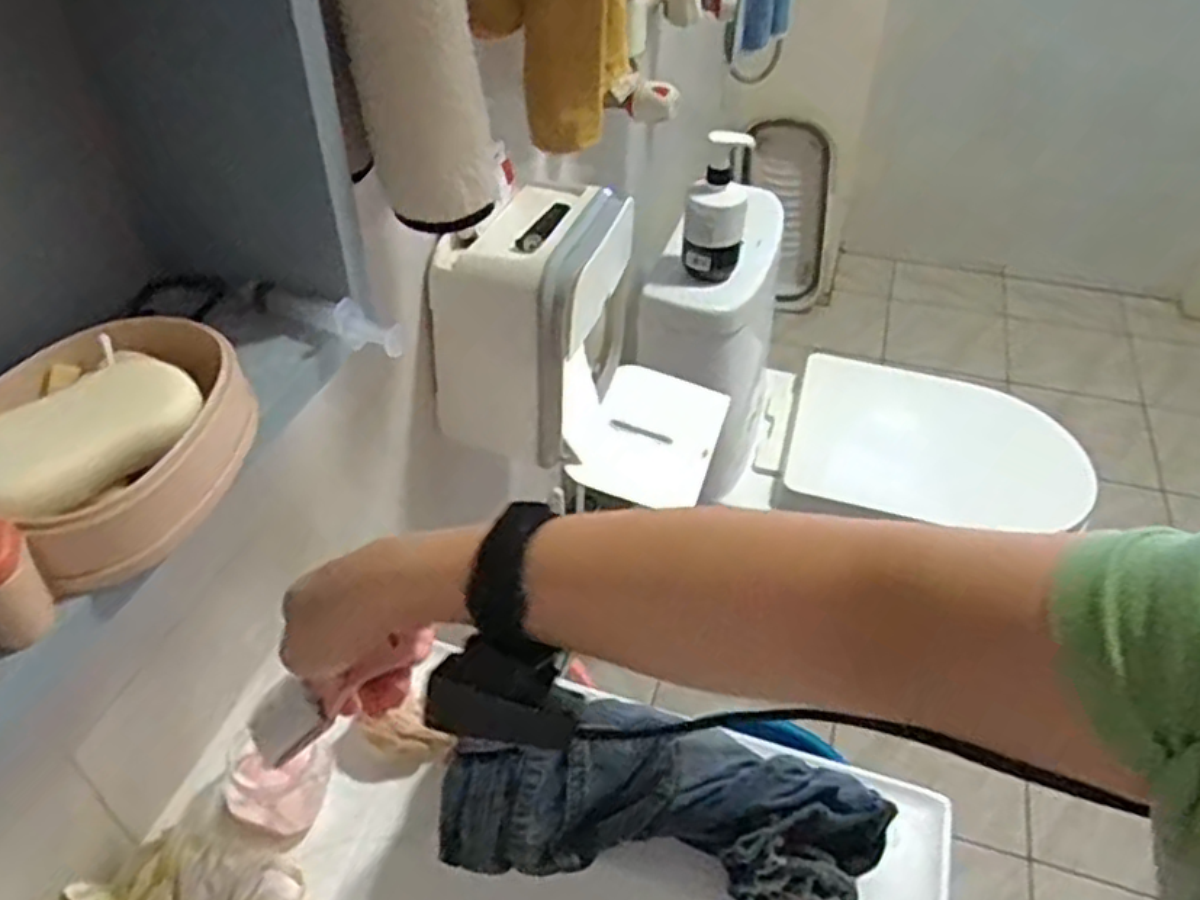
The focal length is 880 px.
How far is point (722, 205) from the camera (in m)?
1.076
